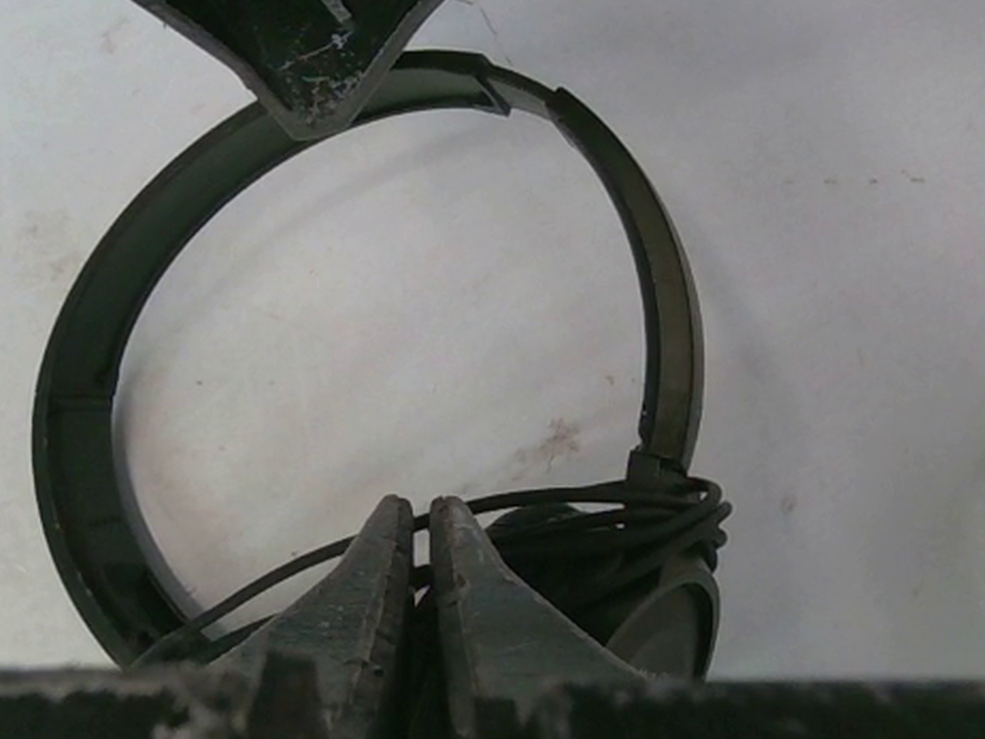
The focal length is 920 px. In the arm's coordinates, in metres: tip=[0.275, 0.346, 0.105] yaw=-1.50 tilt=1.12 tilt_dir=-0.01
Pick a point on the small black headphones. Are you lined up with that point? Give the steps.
Small black headphones: pixel (618, 561)
Spot straight below the gripper: (363, 558)
Offset right in the picture ≈ 0.036 m
Offset up in the picture ≈ -0.007 m
Picture right, in the arm's axes = (cos(yaw), sin(yaw)) = (cos(-1.50), sin(-1.50)) = (0.071, -0.997)
Picture up, in the arm's axes = (-sin(yaw), cos(yaw)) = (0.997, 0.071)
Move = offset right · picture right + offset up · picture up = 0.036 · (0.071, -0.997) + (-0.007) · (0.997, 0.071) = (-0.004, -0.036) m
New position = tip + move = (0.275, 0.346) + (-0.004, -0.036) = (0.271, 0.310) m
Distance to move = √((-0.004)² + (-0.036)²) = 0.036 m
Lined up (within 0.02 m)? 0.036 ≥ 0.02, so no
